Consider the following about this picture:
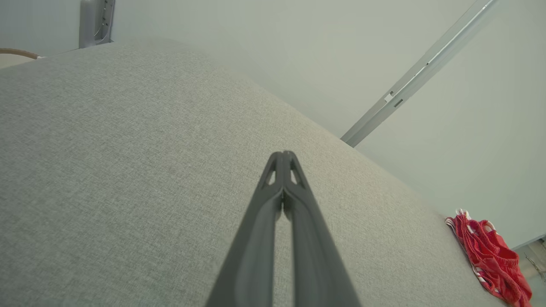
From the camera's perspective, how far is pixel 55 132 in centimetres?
17.5

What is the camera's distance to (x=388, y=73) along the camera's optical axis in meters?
0.66

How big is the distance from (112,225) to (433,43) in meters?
0.83

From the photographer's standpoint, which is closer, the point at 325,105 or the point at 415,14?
the point at 415,14

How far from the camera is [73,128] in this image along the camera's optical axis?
186mm

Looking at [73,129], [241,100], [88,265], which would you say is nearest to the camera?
[88,265]

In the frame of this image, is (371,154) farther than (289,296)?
Yes

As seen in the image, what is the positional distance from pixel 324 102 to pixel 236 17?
406 millimetres

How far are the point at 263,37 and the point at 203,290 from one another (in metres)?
0.69

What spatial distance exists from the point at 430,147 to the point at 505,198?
1.499 ft

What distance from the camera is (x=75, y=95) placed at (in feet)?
0.68

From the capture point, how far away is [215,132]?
274 mm

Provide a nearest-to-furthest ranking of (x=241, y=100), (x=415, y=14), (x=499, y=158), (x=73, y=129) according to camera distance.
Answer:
(x=73, y=129) → (x=241, y=100) → (x=415, y=14) → (x=499, y=158)

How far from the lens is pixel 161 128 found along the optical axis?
0.774 ft

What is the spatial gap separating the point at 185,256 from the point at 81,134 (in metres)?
0.15

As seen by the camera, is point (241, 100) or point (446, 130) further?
point (446, 130)

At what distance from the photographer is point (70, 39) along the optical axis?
578 mm

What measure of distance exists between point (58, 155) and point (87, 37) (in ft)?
2.35

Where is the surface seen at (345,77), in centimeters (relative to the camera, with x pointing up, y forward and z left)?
(25.6, 68.8, -24.2)

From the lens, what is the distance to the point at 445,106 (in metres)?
0.69

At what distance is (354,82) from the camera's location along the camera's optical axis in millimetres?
695

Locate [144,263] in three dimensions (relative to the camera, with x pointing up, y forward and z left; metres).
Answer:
(-0.083, 0.155, 0.096)

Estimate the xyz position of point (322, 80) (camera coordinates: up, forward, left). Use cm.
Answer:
(25.0, 70.7, -17.2)
